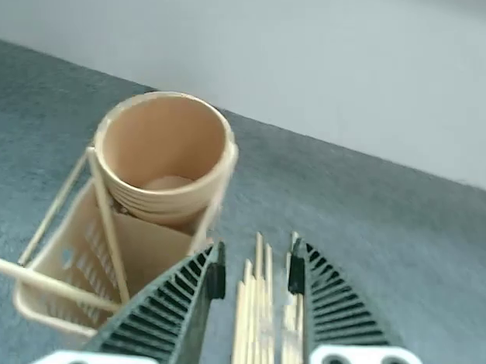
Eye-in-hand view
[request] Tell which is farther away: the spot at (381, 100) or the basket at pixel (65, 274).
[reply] The spot at (381, 100).
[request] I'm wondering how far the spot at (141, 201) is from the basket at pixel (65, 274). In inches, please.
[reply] Just about 2.7 in.
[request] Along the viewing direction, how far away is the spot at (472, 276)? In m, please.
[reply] 0.390 m.
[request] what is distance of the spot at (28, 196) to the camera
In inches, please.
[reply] I'd say 14.6 in.
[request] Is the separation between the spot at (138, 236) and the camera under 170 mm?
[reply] No.
